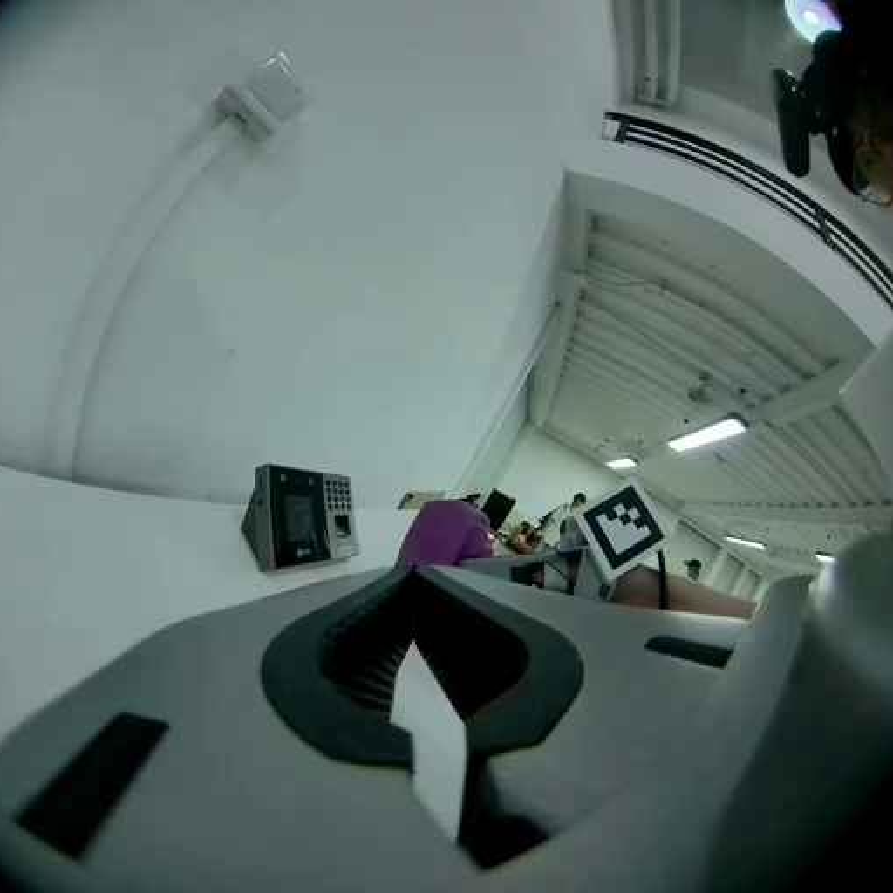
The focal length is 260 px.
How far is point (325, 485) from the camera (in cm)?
38.1
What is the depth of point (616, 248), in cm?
125.7
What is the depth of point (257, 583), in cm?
25.6
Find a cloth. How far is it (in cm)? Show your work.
Position in the image: (445, 531)
Opposite edges: (407, 532), (489, 532)
Apparent size = 489 - 407 = 82 px
Real size ≈ 9.0 cm
Distance from the camera = focal length · real size / apparent size = 260 · 9.0 / 82 = 28.5 cm
